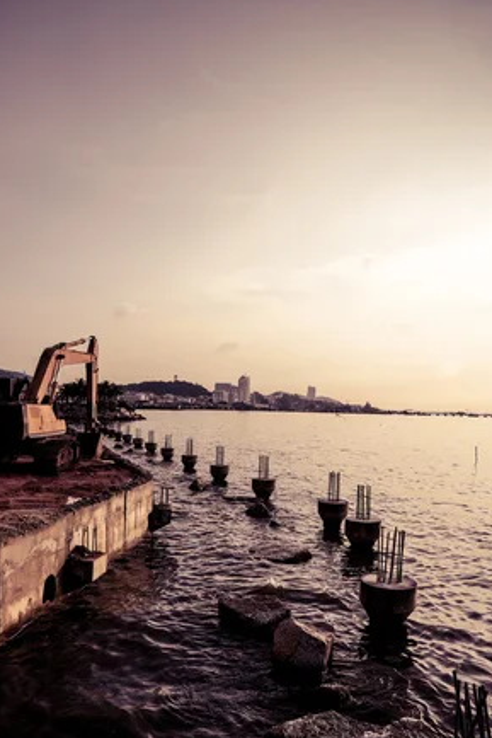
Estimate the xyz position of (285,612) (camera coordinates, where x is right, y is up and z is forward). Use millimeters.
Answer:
(1045, -6466, 13591)

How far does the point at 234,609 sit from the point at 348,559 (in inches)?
393

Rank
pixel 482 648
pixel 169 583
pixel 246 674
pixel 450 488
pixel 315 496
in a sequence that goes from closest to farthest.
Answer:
1. pixel 246 674
2. pixel 482 648
3. pixel 169 583
4. pixel 315 496
5. pixel 450 488

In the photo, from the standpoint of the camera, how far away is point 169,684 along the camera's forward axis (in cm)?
1023

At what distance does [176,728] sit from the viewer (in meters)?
8.64

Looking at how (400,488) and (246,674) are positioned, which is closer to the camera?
(246,674)

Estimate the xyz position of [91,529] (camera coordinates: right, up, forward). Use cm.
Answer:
(-497, -515, 1636)

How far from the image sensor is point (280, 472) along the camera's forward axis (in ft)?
184

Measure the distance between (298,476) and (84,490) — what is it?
120ft

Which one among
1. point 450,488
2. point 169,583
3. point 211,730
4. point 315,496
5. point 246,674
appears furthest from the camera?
point 450,488

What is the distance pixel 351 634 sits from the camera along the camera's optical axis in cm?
1377

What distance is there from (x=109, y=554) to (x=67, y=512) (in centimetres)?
461

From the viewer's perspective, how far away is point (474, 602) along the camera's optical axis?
17047 millimetres

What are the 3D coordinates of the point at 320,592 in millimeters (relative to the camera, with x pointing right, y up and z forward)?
(2509, -7477, 17268)

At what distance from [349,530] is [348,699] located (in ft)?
43.5

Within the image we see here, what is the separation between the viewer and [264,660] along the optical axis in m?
11.5

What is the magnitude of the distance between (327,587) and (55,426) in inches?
582

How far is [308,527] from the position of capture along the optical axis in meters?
28.6

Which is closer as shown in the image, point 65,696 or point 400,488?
point 65,696

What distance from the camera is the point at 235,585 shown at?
56.6ft

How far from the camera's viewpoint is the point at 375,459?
79998mm

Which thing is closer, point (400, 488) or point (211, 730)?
point (211, 730)

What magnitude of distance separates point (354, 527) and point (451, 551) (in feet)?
17.3
